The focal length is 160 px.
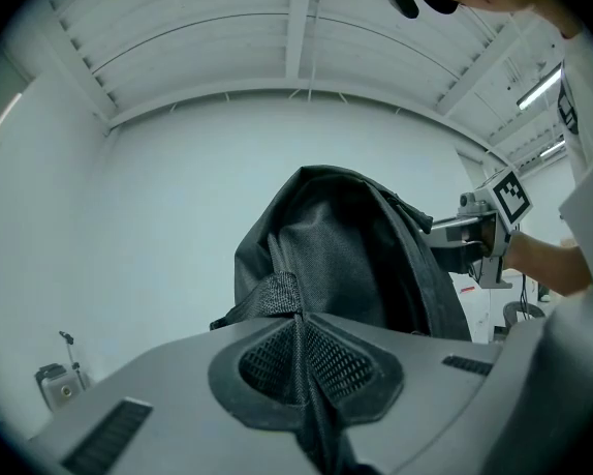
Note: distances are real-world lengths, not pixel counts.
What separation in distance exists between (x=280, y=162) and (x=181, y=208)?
809 millimetres

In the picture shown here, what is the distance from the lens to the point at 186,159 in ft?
3.490

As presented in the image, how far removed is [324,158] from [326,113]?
25.43 inches

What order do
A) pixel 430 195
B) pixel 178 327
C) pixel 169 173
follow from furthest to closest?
pixel 430 195 > pixel 169 173 > pixel 178 327

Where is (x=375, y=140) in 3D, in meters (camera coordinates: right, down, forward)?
(0.784, -0.976, 1.308)

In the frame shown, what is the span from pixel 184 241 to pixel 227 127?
105.0cm

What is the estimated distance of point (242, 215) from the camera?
1.016m

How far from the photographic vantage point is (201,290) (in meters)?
0.881

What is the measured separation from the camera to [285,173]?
3.668 ft

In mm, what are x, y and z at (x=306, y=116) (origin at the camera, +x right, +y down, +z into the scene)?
(88, -1172, 1287)

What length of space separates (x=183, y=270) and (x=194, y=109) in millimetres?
1635

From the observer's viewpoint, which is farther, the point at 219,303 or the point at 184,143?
the point at 184,143

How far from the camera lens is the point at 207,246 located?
945mm

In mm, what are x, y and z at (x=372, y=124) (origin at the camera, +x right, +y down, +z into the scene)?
(812, -1224, 1366)

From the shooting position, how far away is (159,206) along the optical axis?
95.3 cm

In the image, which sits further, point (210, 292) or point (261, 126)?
point (261, 126)

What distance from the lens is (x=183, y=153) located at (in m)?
1.074

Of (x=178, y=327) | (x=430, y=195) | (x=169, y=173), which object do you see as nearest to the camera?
(x=178, y=327)

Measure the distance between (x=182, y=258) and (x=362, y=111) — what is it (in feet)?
7.317

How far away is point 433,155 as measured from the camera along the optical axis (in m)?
1.399

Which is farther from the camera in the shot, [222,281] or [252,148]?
[252,148]

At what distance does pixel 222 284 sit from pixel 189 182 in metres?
0.798

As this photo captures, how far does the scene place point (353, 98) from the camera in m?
1.417
